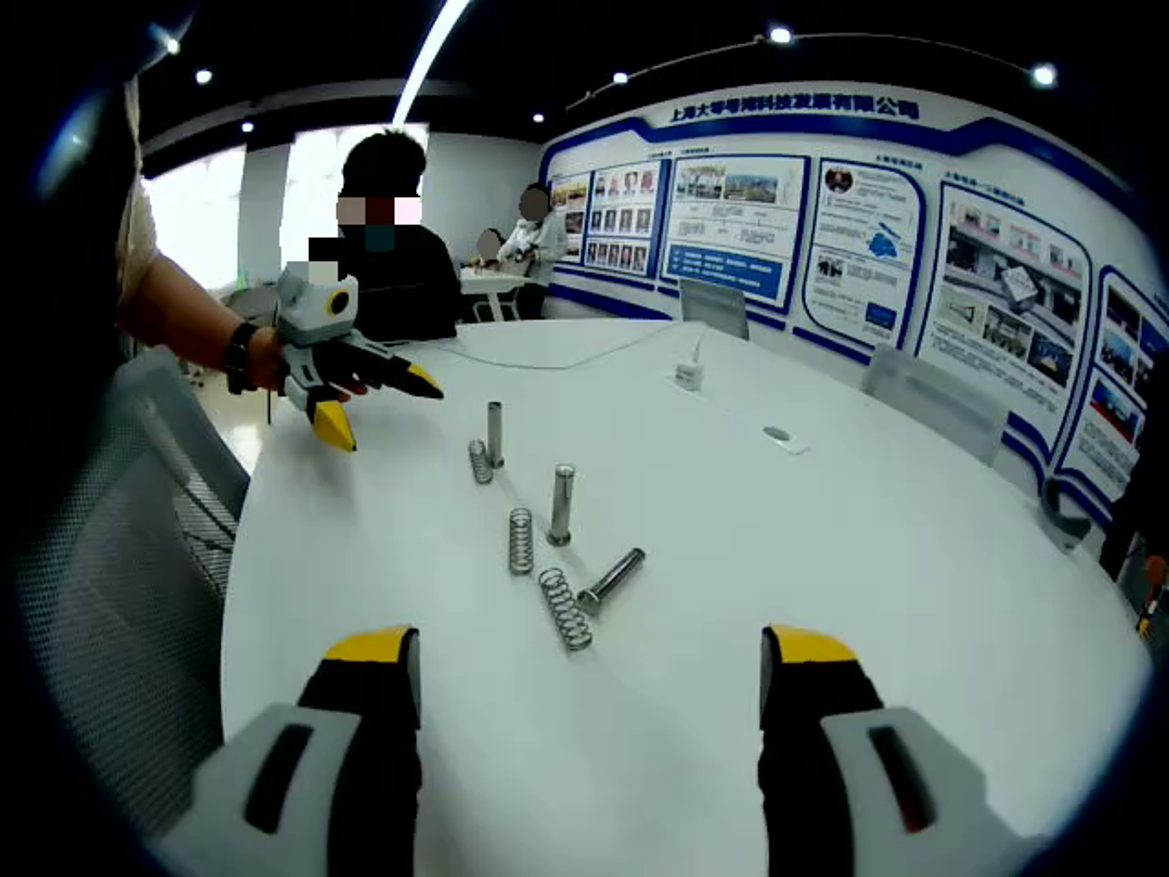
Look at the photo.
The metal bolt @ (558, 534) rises 5.6 centimeters from the table.
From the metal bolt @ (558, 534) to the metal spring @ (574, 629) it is 7.4 centimeters.
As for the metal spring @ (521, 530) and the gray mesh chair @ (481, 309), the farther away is the gray mesh chair.
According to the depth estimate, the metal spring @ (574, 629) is 19.2 centimeters from the camera.
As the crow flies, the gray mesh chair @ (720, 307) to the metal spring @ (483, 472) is 166.3 centimeters.
